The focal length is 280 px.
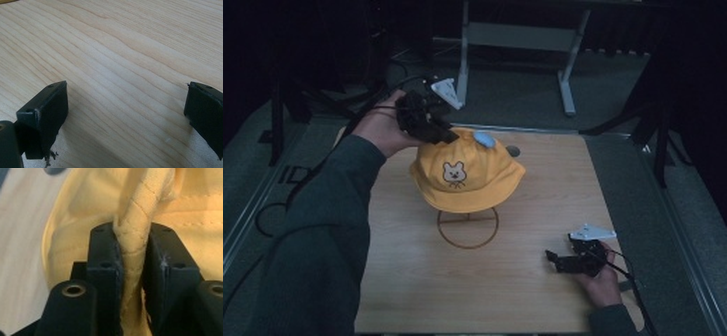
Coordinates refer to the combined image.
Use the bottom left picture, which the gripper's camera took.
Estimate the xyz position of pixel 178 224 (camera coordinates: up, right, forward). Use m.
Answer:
(0.015, 0.035, 0.149)

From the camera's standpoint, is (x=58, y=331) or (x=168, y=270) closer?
(x=58, y=331)

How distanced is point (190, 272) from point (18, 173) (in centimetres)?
48.7

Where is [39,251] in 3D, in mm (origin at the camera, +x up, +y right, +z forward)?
(1, -118, 453)

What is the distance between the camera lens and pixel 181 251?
8.9 centimetres

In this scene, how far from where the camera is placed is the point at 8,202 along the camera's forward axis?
49.1 cm

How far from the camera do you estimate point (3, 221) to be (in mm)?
482

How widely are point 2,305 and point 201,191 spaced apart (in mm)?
380

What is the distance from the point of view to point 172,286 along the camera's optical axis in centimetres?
8.1

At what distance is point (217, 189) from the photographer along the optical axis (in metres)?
0.154

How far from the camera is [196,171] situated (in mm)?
156

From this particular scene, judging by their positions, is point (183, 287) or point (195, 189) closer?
point (183, 287)

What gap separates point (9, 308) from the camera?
0.436m

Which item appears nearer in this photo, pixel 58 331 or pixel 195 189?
pixel 58 331

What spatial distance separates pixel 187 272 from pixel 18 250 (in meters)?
0.420

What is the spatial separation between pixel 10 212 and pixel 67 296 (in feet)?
1.482

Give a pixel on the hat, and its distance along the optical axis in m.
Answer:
(217, 211), 0.149 m

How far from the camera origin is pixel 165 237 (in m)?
0.099
